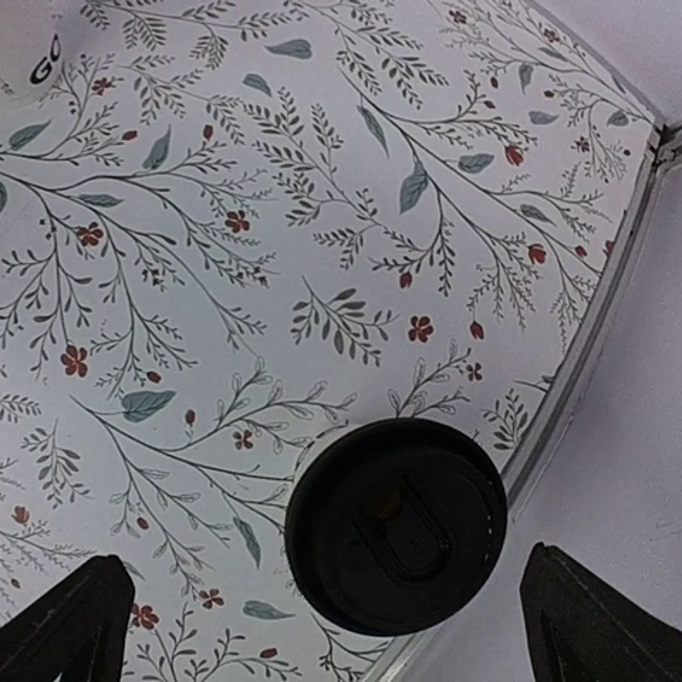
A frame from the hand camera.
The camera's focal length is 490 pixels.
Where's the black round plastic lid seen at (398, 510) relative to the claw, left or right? right
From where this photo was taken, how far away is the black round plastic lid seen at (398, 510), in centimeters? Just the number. 16.1
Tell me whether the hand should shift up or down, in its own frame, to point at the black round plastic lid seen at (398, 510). down
